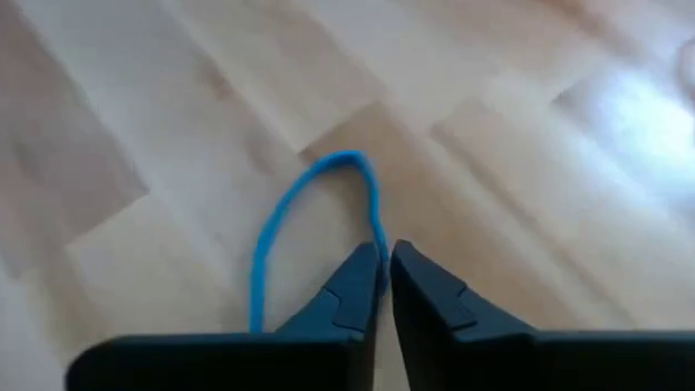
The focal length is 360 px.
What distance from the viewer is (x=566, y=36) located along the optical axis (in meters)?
0.154

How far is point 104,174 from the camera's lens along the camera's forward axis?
0.119 m

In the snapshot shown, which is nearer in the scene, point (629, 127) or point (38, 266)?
point (38, 266)

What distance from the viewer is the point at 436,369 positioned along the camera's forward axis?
6.6cm

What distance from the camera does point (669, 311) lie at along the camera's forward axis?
0.373 ft

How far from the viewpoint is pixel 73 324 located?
10.3cm

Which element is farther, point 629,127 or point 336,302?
point 629,127

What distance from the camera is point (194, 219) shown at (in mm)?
116

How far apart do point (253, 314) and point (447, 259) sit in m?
0.062

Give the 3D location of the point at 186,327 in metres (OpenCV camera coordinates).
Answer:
(-0.046, 0.038, 0.104)

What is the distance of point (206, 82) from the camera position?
135 mm

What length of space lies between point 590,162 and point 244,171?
0.125 meters

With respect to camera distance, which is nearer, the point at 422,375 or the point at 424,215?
the point at 422,375

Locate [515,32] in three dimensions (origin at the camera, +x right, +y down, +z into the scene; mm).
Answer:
(72, -70, 153)

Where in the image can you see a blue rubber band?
[308,221]

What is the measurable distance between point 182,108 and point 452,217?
10.2 cm

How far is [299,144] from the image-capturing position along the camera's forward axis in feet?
0.419
